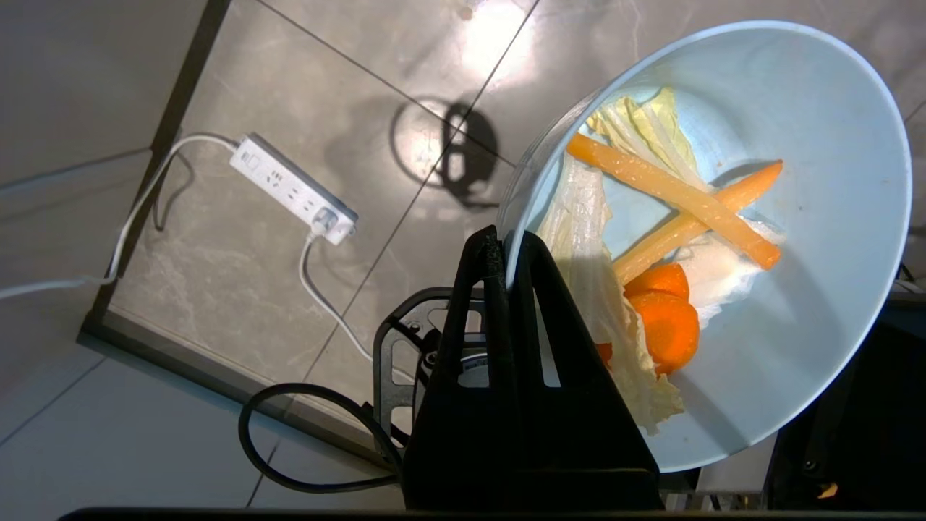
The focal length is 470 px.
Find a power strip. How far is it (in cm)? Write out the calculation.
Pixel: (258, 160)
Edges: (239, 146), (353, 234)
Span in the image = √((353 - 239)² + (234 - 146)²) = 144 px
Real span ≈ 21.7 cm
Distance from the camera = focal length · real span / span in the image = 470 · 21.7 / 144 = 70.8 cm
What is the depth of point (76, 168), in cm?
51.9
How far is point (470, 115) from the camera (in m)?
0.735
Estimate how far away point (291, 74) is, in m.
0.708
